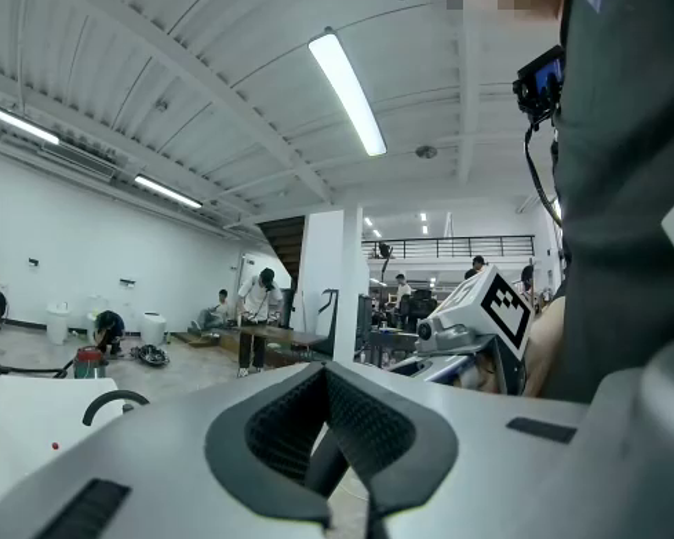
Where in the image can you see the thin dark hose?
(325, 441)

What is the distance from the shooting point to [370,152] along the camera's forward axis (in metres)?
1.852

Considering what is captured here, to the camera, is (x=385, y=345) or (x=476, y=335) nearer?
(x=476, y=335)

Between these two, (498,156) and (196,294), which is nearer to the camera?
(498,156)

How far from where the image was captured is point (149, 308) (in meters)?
3.262

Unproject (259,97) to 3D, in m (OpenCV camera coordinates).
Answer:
(-0.702, -1.622, 1.525)

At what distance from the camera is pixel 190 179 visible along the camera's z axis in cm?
267.5

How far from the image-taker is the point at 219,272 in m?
4.818

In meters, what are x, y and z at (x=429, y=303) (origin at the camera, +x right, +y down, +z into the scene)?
(1.533, 0.576, 3.317)

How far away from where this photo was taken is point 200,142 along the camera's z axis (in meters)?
2.067

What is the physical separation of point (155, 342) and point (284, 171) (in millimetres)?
3711

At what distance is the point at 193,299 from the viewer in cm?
418.2

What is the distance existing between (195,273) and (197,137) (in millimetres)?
3259

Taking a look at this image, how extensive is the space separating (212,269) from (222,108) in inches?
161.69

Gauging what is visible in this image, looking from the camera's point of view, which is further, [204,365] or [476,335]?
[204,365]

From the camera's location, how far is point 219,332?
3864 mm

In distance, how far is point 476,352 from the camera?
0.145m

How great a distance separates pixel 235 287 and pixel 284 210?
112.68 inches
